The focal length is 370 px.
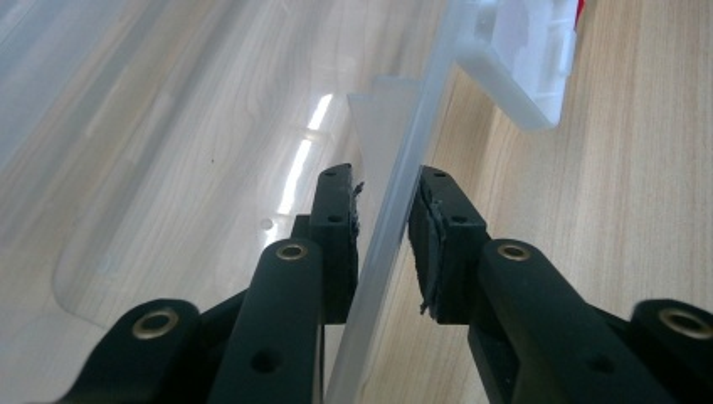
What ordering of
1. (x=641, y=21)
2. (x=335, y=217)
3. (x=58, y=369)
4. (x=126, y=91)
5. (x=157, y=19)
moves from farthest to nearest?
1. (x=157, y=19)
2. (x=126, y=91)
3. (x=641, y=21)
4. (x=58, y=369)
5. (x=335, y=217)

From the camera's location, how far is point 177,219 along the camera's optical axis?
0.193m

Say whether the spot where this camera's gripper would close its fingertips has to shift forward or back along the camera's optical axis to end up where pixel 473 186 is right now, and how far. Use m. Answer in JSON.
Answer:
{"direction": "forward", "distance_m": 0.065}

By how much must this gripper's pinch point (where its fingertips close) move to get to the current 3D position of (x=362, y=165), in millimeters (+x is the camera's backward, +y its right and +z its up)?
(-78, -7, 21)

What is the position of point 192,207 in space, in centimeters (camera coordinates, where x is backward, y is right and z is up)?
(-19.4, -8.8, -0.3)

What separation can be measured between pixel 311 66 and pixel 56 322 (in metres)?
0.191

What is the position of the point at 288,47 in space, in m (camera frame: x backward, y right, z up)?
(-0.227, -0.043, 0.096)

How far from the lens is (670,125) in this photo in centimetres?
17.5

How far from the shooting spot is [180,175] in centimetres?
20.3

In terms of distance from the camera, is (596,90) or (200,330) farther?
(596,90)

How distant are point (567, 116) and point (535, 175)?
0.125ft

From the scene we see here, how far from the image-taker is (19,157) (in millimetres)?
224

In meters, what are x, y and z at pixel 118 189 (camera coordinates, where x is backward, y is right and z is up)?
(-0.205, -0.135, 0.007)

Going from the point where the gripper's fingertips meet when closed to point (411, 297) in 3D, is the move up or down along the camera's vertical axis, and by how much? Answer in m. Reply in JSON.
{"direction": "down", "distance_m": 0.040}

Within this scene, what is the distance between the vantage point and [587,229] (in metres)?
0.162

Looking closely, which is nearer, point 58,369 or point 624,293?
point 624,293

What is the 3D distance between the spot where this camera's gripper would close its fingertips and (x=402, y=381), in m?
0.082

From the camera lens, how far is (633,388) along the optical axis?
0.046 meters

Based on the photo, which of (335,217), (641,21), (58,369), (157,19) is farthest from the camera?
(157,19)

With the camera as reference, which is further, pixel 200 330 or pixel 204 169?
pixel 204 169

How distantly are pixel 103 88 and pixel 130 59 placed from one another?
26mm

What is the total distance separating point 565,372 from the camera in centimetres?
4.8

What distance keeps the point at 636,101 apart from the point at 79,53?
0.344 meters

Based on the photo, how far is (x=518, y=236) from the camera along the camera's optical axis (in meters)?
0.165

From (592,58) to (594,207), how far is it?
8.7 centimetres

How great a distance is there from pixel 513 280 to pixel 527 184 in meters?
0.122

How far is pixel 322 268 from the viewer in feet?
0.236
